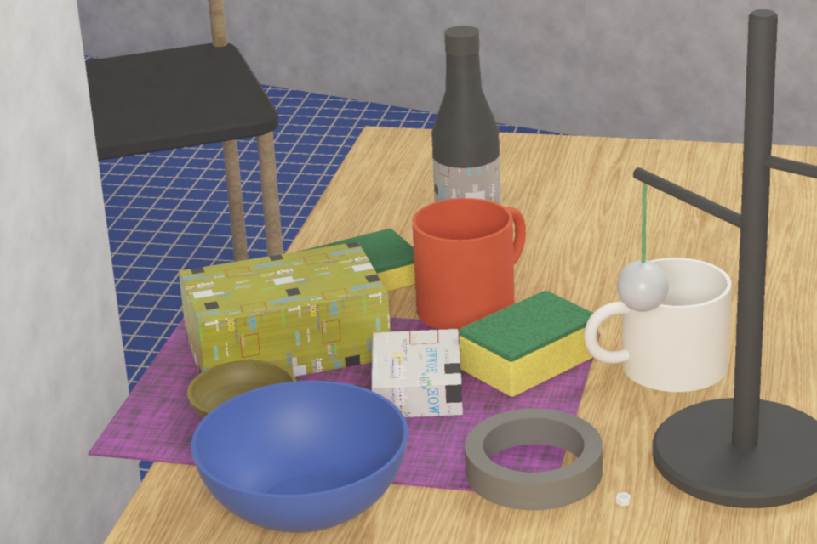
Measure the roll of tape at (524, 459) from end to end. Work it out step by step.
Real size ≈ 10.0 cm
Endpoints: (465, 459), (602, 459)
Apparent size = 602 - 465 = 137 px
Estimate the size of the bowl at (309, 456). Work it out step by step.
Real size ≈ 15.5 cm
Endpoints: (193, 456), (403, 456)
Apparent size = 403 - 193 = 210 px
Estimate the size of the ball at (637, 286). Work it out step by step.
Real size ≈ 3.9 cm
Endpoints: (617, 286), (668, 286)
Apparent size = 668 - 617 = 51 px
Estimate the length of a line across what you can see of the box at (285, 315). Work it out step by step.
Real size ≈ 17.6 cm
Endpoints: (185, 332), (387, 299)
Apparent size = √((387 - 185)² + (332 - 299)²) = 205 px
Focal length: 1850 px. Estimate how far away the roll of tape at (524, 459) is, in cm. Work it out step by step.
Depth = focal length × real size / apparent size = 1850 × 10.0 / 137 = 135.0 cm
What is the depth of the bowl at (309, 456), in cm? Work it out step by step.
Depth = focal length × real size / apparent size = 1850 × 15.5 / 210 = 136.5 cm
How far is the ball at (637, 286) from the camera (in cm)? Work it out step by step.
Depth = focal length × real size / apparent size = 1850 × 3.9 / 51 = 141.5 cm
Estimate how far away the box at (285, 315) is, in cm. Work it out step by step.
Depth = focal length × real size / apparent size = 1850 × 17.6 / 205 = 158.8 cm
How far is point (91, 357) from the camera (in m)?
2.151
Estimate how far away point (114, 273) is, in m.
3.676
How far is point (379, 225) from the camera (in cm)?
179.9
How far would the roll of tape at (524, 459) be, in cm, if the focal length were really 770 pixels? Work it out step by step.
Depth = focal length × real size / apparent size = 770 × 10.0 / 137 = 56.2 cm
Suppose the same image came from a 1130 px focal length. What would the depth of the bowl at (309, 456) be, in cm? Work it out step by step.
Depth = focal length × real size / apparent size = 1130 × 15.5 / 210 = 83.4 cm
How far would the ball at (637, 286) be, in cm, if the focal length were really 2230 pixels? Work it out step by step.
Depth = focal length × real size / apparent size = 2230 × 3.9 / 51 = 170.5 cm
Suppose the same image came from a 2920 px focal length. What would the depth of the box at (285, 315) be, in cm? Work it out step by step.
Depth = focal length × real size / apparent size = 2920 × 17.6 / 205 = 250.7 cm
